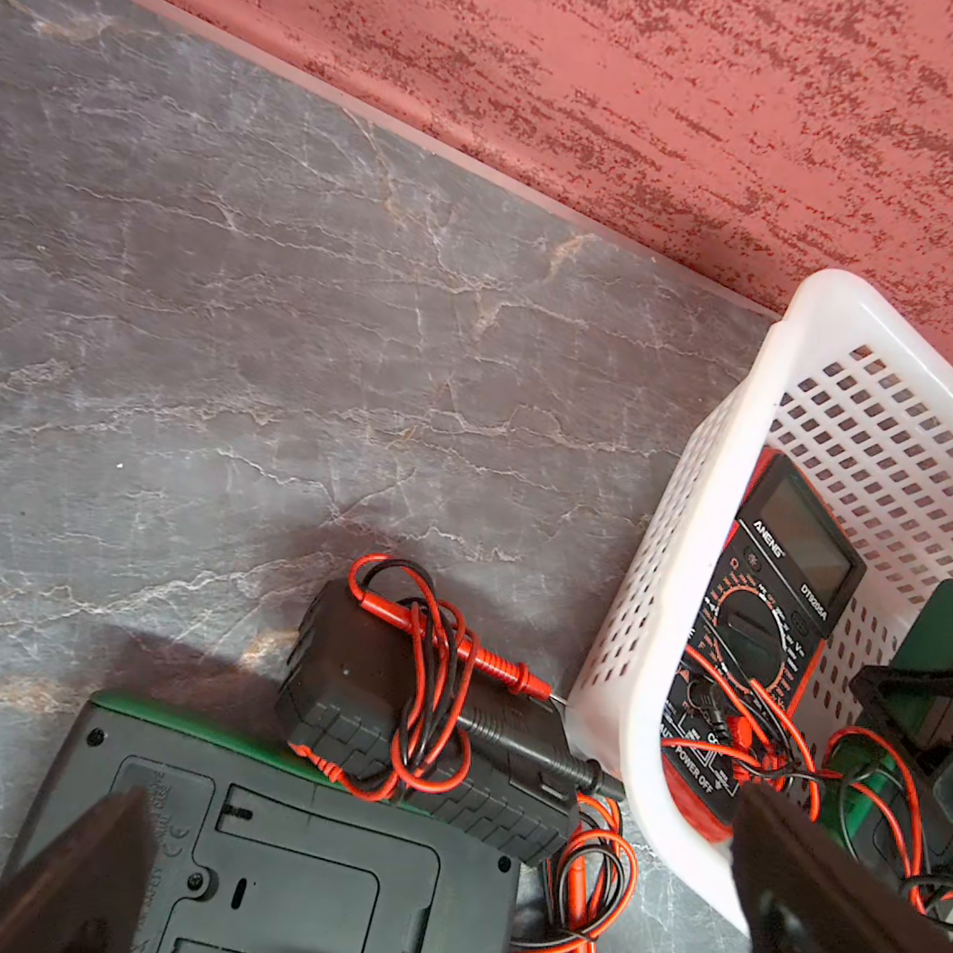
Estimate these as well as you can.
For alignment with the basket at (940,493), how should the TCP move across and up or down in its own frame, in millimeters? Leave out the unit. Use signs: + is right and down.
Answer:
274, 67
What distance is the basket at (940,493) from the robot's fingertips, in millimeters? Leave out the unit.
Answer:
361
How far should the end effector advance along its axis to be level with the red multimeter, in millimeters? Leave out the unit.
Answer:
194
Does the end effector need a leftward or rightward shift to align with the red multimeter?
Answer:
right
